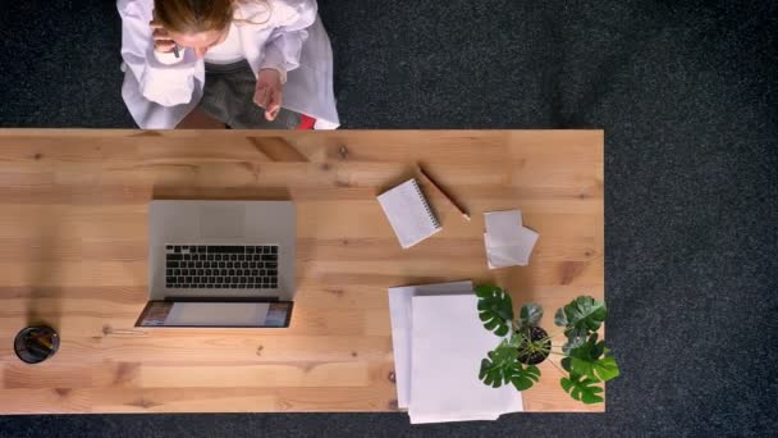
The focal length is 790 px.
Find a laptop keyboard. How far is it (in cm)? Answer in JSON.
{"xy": [222, 267], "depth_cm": 192.6}
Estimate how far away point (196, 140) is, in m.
1.950
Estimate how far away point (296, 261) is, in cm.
195.8
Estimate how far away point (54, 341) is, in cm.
190.8
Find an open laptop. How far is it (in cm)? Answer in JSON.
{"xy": [220, 264], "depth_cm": 192.7}
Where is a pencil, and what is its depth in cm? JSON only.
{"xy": [444, 192], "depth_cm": 196.4}
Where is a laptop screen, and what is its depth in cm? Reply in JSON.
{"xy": [215, 314], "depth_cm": 187.3}
